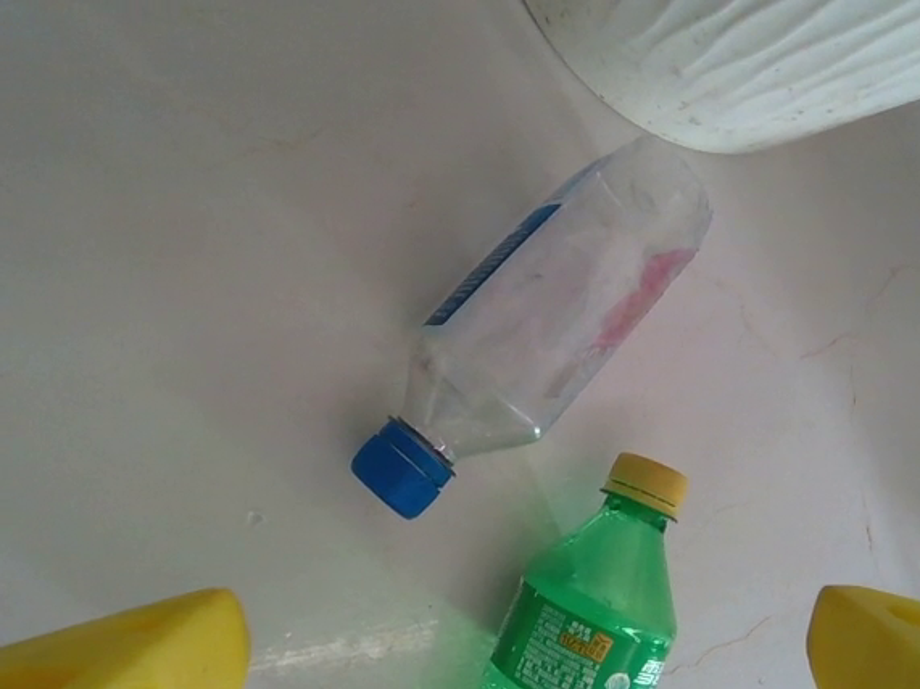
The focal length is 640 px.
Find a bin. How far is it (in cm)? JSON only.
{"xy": [774, 65], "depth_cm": 21.1}
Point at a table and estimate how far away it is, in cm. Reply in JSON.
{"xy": [194, 242], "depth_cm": 21.7}
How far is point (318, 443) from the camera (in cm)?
23.4
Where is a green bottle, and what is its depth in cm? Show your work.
Position in the image: (563, 660)
Opposite edges: (516, 602), (663, 666)
Span in pixels = √((663 - 516)² + (666 - 602)²) = 160 px
True span ≈ 5.7 cm
Depth = focal length · true span / span in pixels = 640 · 5.7 / 160 = 22.8 cm
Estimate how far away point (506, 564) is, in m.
0.263
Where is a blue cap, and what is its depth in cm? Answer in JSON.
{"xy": [403, 469], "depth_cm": 20.7}
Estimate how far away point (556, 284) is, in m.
0.222
